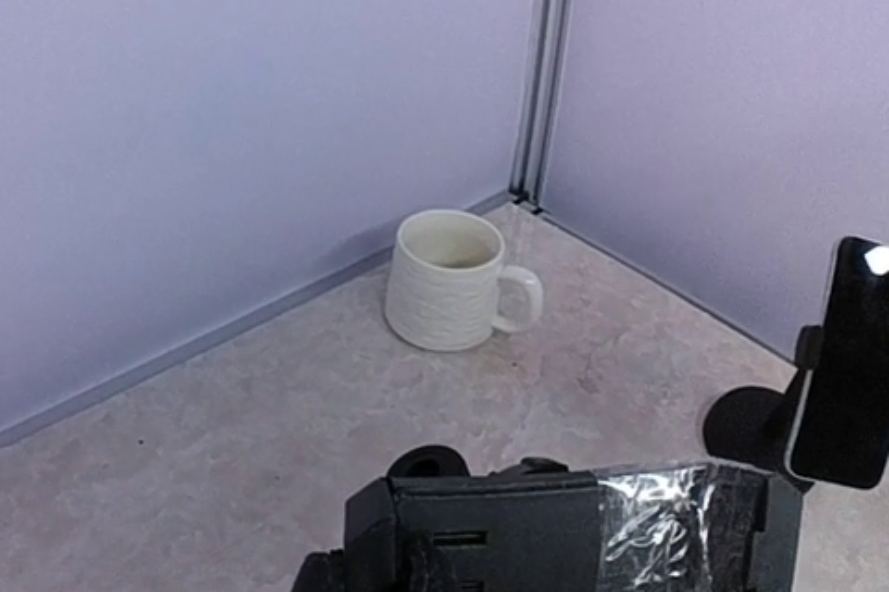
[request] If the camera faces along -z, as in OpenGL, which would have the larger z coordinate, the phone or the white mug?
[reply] The phone.
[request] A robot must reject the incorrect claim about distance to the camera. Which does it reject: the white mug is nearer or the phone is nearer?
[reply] The white mug is nearer.
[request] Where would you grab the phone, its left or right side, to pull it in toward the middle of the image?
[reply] Left.
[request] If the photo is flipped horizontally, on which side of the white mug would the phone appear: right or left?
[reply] Left.
